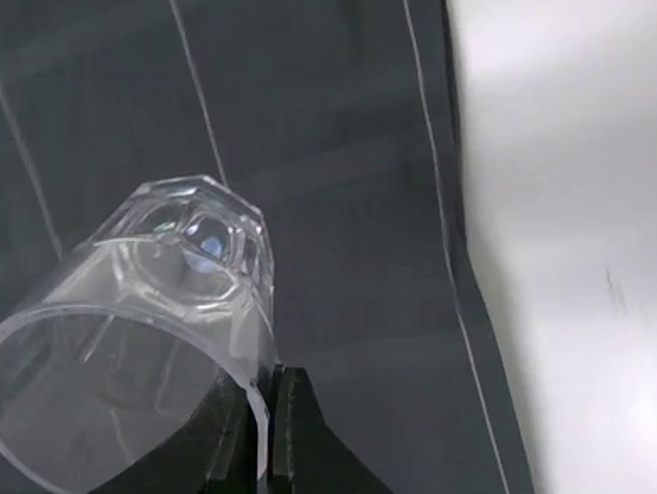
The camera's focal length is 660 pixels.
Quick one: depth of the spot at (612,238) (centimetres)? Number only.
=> 27.9
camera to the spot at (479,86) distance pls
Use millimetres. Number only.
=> 277
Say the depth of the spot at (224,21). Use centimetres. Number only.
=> 29.2
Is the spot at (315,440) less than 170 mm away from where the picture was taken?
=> Yes
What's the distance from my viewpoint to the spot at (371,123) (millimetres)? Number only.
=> 287
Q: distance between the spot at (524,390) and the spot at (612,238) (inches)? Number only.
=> 3.0
